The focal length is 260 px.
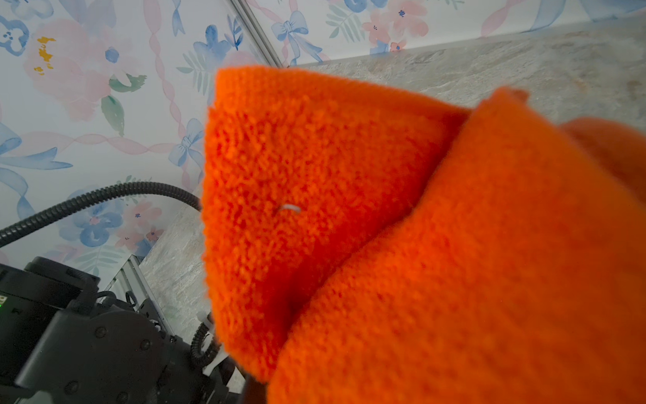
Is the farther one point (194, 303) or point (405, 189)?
point (194, 303)

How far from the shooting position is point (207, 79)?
742mm

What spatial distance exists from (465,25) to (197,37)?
2.168ft

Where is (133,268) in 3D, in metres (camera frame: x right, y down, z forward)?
(-0.523, 0.170, 0.651)

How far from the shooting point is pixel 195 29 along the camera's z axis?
2.251ft

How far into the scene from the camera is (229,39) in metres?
0.767

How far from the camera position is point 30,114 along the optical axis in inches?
18.40

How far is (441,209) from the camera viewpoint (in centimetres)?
6.1

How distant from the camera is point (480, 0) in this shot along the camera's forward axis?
490 mm

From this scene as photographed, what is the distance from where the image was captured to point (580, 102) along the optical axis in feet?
1.257

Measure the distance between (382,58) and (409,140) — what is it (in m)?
0.657

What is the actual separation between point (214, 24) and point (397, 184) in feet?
2.903

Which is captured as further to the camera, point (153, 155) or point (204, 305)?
point (153, 155)

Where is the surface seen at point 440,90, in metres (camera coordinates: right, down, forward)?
(0.207, -0.189, 0.498)

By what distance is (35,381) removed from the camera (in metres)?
0.120

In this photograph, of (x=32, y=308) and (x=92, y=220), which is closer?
(x=32, y=308)

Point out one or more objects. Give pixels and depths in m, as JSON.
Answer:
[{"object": "bunched orange cloth", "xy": [416, 230], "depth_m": 0.062}]

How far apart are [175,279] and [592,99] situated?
2.467ft
